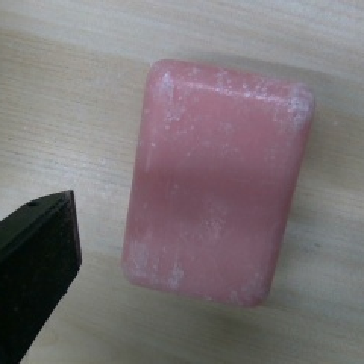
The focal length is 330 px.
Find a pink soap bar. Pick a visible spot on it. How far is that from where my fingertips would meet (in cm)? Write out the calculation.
Where the fingertips would meet: pixel (232, 207), depth ≈ 11.2 cm
Pink soap bar: pixel (220, 181), depth ≈ 10.1 cm
Forward = object depth - fingertip depth = 10.1 - 11.2 = -1.1 cm
Right of the fingertips ≈ -0.5 cm
Down from the fingertips ≈ -0.9 cm
Total distance = √(forward² + right² + down²) = √((-1.1)² + (-0.5)² + (-0.9)²) = 1.5 cm
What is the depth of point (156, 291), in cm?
14.5
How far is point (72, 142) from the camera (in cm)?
13.4
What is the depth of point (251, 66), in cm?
12.2
